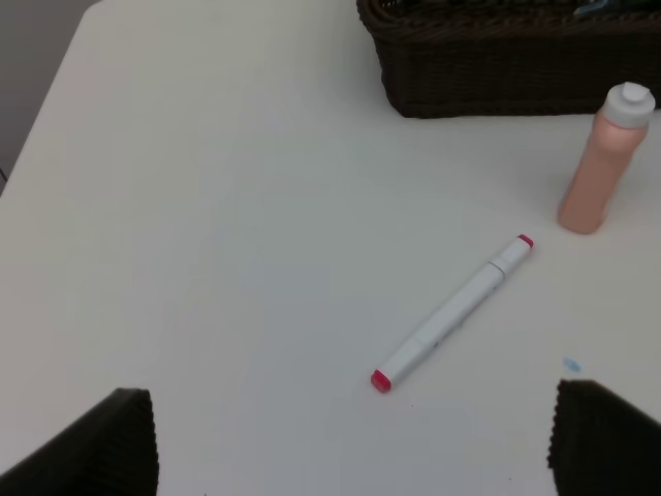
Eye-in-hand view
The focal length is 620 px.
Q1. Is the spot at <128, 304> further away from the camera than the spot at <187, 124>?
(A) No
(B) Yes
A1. A

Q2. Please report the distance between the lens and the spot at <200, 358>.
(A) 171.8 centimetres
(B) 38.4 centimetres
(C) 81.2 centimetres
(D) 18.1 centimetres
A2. B

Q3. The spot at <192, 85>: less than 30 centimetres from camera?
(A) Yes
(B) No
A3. B

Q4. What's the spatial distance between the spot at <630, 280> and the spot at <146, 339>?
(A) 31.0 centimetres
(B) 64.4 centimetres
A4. A

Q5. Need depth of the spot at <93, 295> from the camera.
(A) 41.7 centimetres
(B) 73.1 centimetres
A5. A

